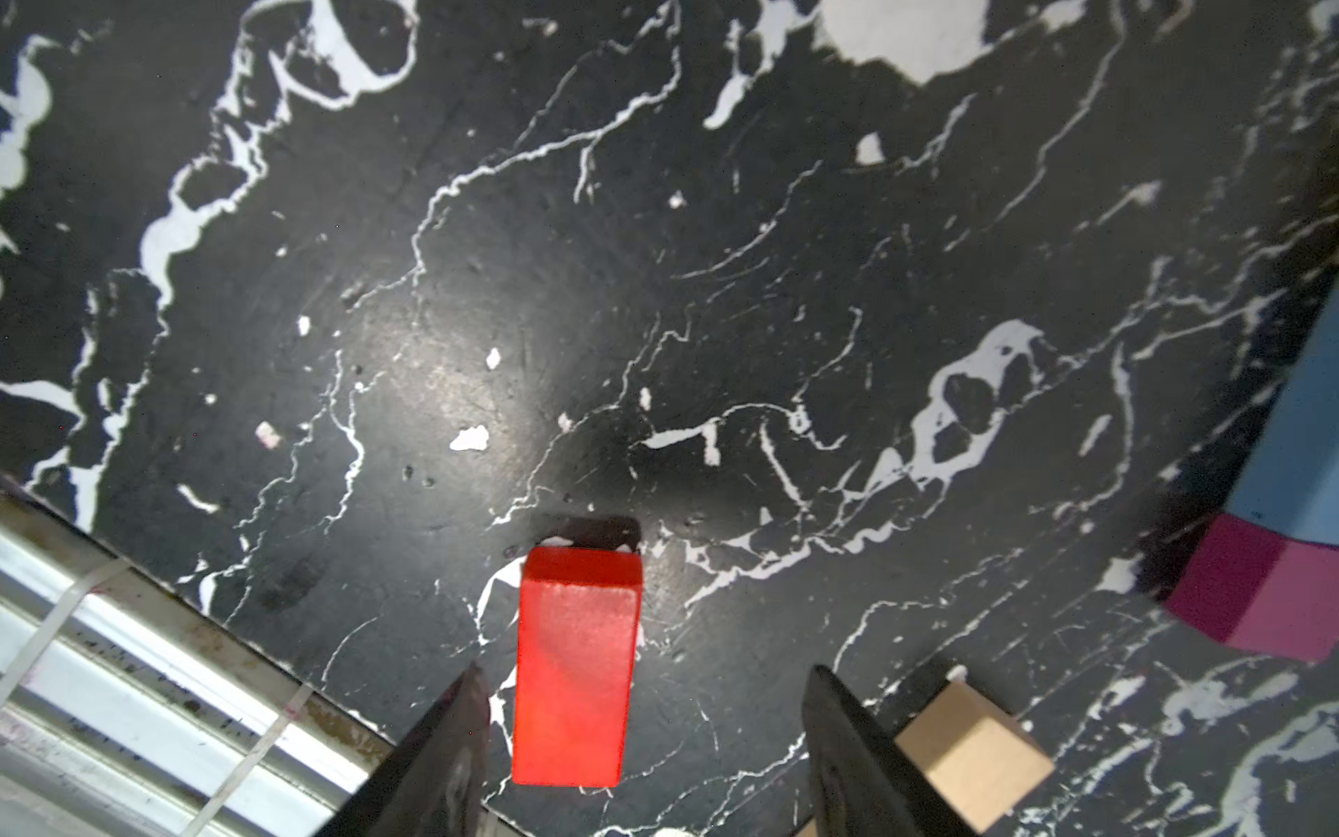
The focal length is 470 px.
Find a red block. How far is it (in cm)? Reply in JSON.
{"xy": [579, 585], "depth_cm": 11.2}
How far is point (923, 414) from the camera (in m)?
0.119
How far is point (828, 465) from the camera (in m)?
0.122
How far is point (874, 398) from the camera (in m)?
0.117
